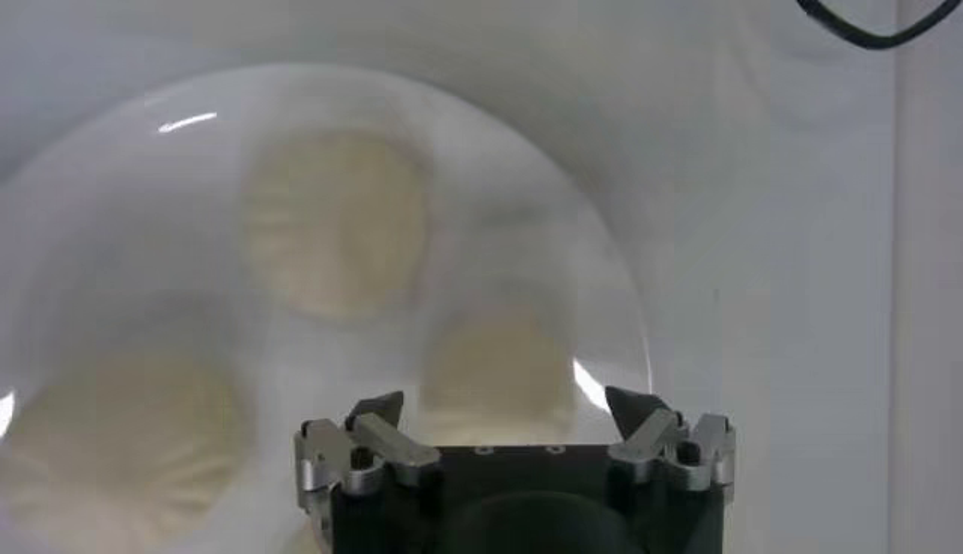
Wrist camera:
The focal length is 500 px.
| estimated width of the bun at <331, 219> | 0.081 meters. |
